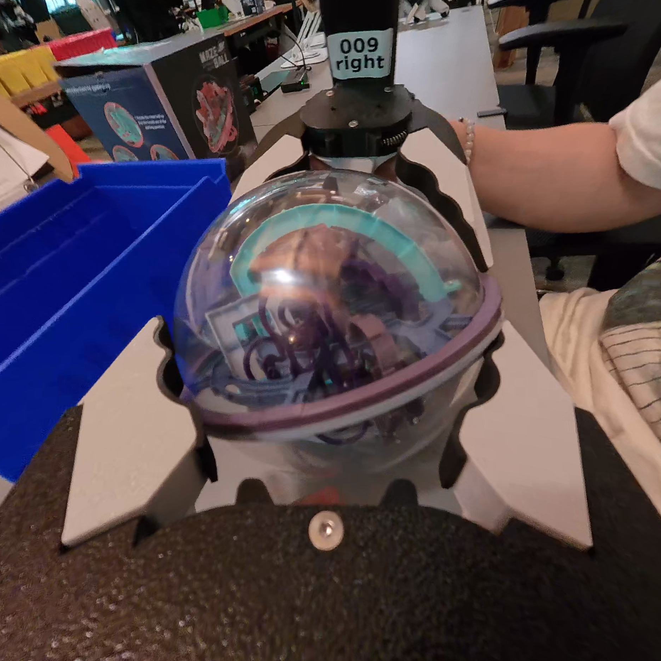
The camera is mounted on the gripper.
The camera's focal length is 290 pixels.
Checking point (192, 462) against point (625, 319), the one with less depth is point (192, 462).
Measured in 3D, the distance from point (561, 209) to point (178, 418) is 36.2 cm.
From point (625, 319) to point (369, 109) it is 25.9 cm.
The distance from the camera to point (369, 109) is 19.0 cm.
The range from the camera to point (68, 399) is 18.7 cm.
Out of point (561, 209) and point (178, 418), closest to the camera is point (178, 418).
The depth at point (600, 326) is 26.5 cm.
